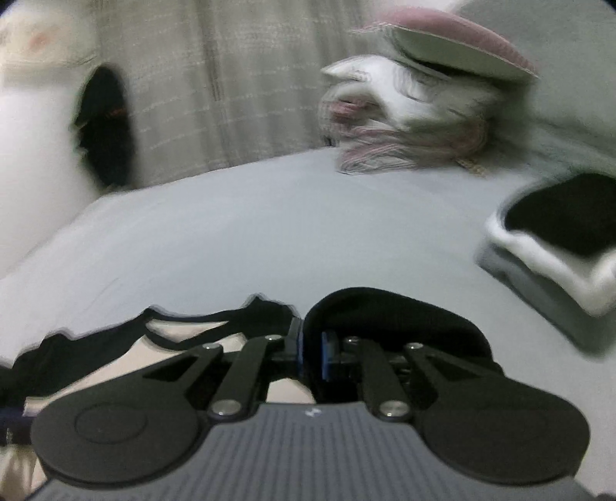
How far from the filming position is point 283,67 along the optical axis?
1855mm

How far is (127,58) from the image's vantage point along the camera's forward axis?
64.49 inches

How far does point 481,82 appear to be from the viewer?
0.562 m

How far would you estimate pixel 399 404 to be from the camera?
5.6 cm

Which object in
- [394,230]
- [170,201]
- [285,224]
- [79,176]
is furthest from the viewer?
[79,176]

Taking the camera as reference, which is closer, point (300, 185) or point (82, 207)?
point (300, 185)

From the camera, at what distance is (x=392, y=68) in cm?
65.3

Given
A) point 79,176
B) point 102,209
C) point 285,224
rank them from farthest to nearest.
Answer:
point 79,176, point 102,209, point 285,224

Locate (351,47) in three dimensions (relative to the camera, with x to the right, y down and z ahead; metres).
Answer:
(0.315, -1.632, 1.782)

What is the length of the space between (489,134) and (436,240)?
580 millimetres

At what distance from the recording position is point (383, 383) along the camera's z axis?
0.218 feet

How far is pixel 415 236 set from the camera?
38.9cm

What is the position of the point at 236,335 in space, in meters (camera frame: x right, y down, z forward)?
(-0.072, 0.076, 0.264)

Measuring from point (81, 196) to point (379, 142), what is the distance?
228.4cm

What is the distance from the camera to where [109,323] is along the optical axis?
0.313 m

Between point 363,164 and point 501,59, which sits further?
point 363,164

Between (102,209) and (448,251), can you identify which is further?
(102,209)

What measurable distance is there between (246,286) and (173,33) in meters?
2.491

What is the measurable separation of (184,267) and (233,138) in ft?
6.467

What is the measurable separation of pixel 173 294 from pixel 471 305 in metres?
0.364

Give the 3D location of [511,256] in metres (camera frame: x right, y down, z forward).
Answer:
(0.208, -0.001, 0.244)

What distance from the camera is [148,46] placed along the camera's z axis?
5.335 feet

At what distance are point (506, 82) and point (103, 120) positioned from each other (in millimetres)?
2503
